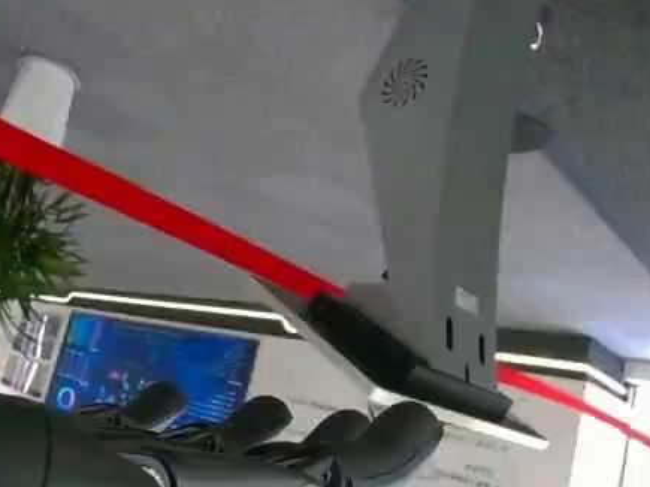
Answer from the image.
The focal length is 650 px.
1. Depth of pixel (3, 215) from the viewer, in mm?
The depth is 2254 mm.
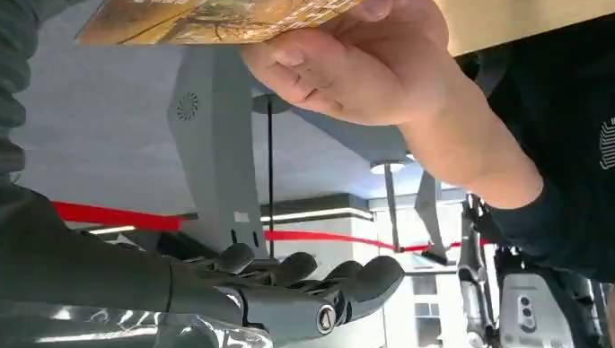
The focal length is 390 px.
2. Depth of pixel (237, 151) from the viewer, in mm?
The depth is 1175 mm.
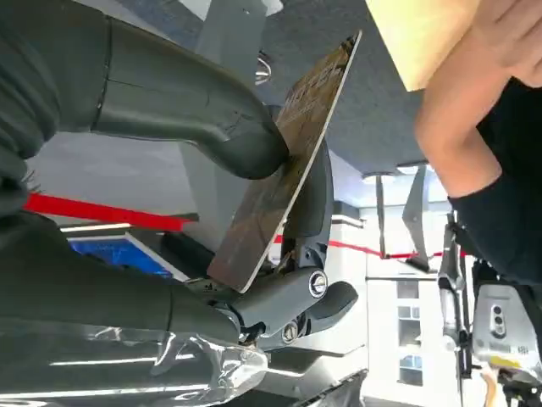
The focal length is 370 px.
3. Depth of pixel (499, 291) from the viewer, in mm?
The depth is 1502 mm.
